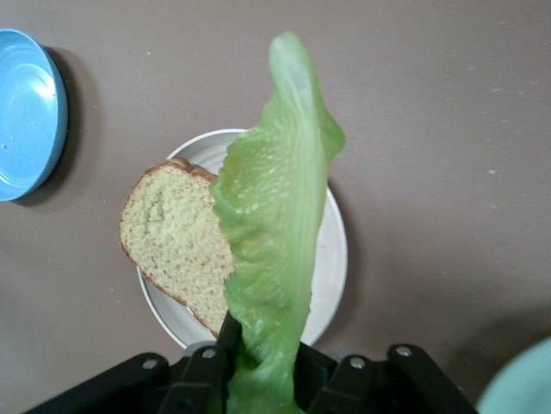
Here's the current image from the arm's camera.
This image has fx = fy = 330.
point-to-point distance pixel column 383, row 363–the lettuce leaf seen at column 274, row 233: 2.2 inches
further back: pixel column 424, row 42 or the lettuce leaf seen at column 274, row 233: pixel column 424, row 42
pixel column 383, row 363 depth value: 4.2 inches
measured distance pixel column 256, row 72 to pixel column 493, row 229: 8.8 inches
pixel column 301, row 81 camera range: 4.5 inches
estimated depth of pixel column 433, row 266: 9.4 inches
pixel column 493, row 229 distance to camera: 8.9 inches
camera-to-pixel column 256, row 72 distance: 11.5 inches
